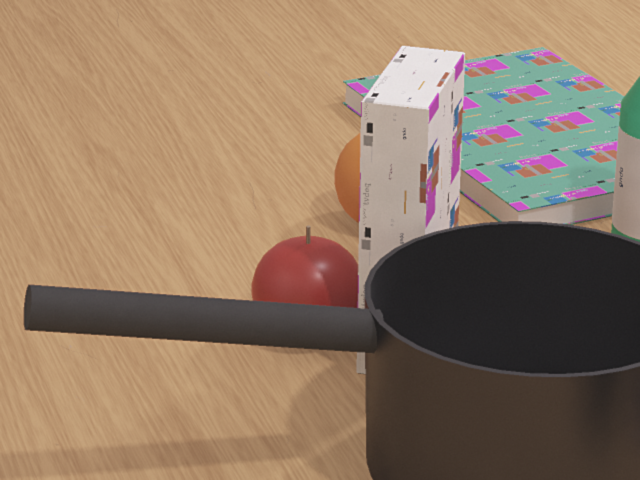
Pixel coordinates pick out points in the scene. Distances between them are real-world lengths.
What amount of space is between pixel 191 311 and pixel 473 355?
0.211 m

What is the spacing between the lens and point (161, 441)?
1.105 metres

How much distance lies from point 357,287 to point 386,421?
0.520 feet

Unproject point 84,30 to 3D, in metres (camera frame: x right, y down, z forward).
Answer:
(-0.185, -0.164, 1.669)

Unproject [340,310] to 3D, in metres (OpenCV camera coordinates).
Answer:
(0.010, 0.034, 1.029)

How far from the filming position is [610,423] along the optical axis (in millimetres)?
993

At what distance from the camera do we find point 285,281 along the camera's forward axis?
46.09 inches

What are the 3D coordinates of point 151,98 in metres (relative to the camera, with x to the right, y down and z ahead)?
(-0.122, -0.103, 1.540)

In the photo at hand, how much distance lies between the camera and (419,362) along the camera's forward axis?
1.001m

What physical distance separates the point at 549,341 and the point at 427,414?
16.3 cm

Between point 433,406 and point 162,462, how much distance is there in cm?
16.1

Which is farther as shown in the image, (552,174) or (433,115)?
(552,174)

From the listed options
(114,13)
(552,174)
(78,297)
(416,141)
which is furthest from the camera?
(114,13)

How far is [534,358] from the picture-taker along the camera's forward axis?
45.58 inches

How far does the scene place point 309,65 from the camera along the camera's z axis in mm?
1603

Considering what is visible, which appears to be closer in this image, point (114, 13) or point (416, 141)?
point (416, 141)

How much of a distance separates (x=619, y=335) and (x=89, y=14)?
70.7cm

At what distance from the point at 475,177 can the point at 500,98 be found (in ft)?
0.463

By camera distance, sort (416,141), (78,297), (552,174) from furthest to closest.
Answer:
(552,174) → (416,141) → (78,297)

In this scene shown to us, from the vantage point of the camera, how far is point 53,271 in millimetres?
1284

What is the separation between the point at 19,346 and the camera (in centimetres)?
119.8

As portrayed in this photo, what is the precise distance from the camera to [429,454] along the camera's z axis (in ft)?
3.341

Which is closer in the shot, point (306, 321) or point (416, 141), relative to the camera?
point (306, 321)
